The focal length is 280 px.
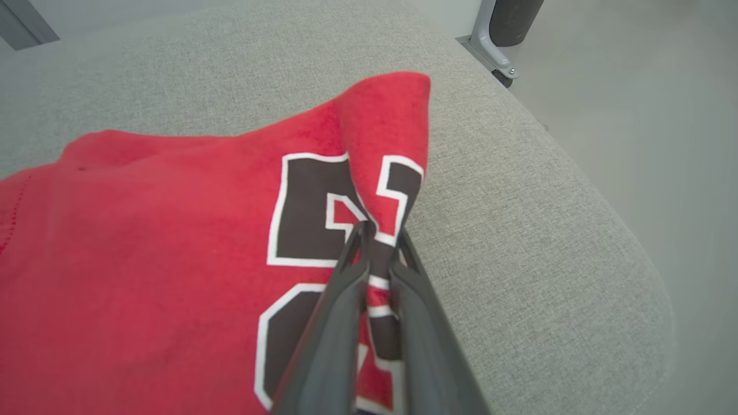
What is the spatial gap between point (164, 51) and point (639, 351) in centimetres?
39.6

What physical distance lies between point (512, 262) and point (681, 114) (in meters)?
1.14

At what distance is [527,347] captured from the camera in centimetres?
14.4

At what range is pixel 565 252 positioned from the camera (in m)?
0.17

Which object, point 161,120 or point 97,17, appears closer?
point 161,120

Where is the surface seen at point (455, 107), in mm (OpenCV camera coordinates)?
(71, -79, 228)

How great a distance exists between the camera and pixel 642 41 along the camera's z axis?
3.397 ft

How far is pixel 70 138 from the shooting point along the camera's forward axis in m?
0.18

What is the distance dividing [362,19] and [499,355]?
0.32m

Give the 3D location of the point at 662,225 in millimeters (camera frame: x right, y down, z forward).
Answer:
(677, 44, 622)

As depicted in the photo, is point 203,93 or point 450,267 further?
point 203,93

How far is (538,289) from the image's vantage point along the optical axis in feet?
0.52

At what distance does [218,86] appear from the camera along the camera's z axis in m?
0.21

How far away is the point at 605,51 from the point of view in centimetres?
98.7

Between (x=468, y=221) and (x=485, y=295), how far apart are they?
0.146 ft

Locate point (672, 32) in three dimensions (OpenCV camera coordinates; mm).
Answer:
(1265, -721, 1089)

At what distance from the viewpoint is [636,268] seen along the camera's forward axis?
17.1cm

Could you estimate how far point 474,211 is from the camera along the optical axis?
0.18 metres

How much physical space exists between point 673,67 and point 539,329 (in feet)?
4.62

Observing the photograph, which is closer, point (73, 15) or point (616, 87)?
point (73, 15)

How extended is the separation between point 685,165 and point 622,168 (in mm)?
197

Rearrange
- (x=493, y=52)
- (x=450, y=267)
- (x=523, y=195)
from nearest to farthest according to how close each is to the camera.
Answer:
1. (x=450, y=267)
2. (x=523, y=195)
3. (x=493, y=52)

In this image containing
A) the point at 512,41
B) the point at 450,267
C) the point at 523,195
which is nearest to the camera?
the point at 450,267
